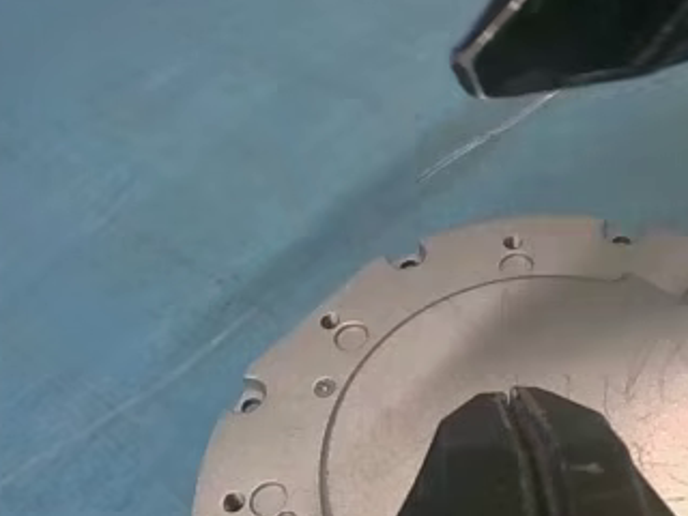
Say the depth of the plain grey round metal lid near (641,373).
(A) 7.2 cm
(B) 11.7 cm
(B)

I'm wondering how far the surface at (104,269) is from the plain grey round metal lid near (641,373).
(A) 24.5 cm
(B) 13.5 cm
(B)

Depth of the surface at (375,474) from the viewer?
(A) 11.4 cm
(B) 6.4 cm
(A)

How far does the camera sit from the surface at (31,121)?
(A) 37.8 cm
(B) 26.7 cm
(B)

From the camera, how far is the surface at (342,321)?
(A) 7.2 cm
(B) 14.0 cm
(C) 27.0 cm
(B)

i need the depth for the surface at (168,360)
(A) 18.2 cm
(B) 38.8 cm
(C) 82.8 cm
(A)

Which is more close to camera, the surface at (566,310) or the surface at (104,269)?
(A) the surface at (566,310)
(B) the surface at (104,269)
(A)

How far away from the viewer does the surface at (256,493) sit?
(A) 23.4 cm
(B) 12.1 cm
(B)

